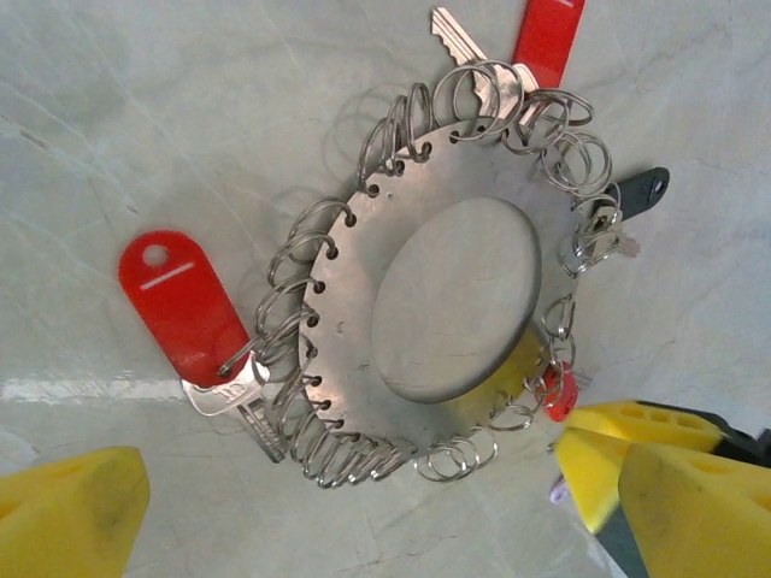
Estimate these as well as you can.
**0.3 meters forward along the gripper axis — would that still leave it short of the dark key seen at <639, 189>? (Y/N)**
N

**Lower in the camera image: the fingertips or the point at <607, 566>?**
the point at <607, 566>

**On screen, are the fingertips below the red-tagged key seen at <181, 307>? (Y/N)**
Y

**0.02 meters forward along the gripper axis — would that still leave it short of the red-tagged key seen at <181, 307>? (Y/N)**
Y

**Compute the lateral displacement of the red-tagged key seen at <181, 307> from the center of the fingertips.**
0.054 meters left

